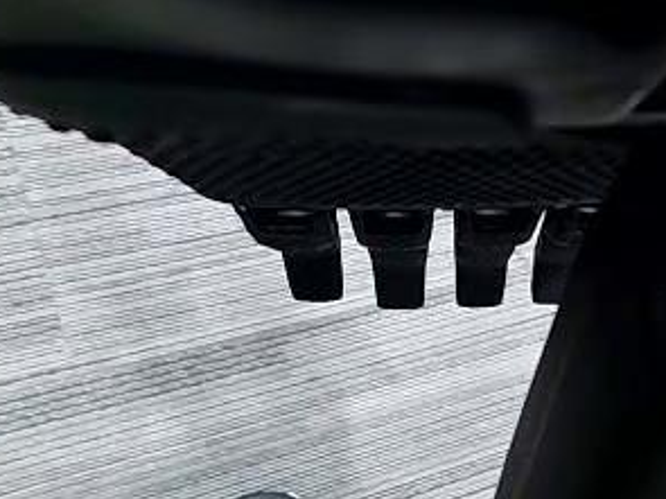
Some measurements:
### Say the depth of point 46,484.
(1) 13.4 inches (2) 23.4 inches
2

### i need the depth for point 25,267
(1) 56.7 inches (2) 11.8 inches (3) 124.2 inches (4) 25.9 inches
4

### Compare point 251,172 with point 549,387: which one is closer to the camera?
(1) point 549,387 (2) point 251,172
1

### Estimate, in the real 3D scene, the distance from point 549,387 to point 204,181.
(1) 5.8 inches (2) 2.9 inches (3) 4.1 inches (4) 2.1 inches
4

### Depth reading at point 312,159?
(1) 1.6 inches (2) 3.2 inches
2

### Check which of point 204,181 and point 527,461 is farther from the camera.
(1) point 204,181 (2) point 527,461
1

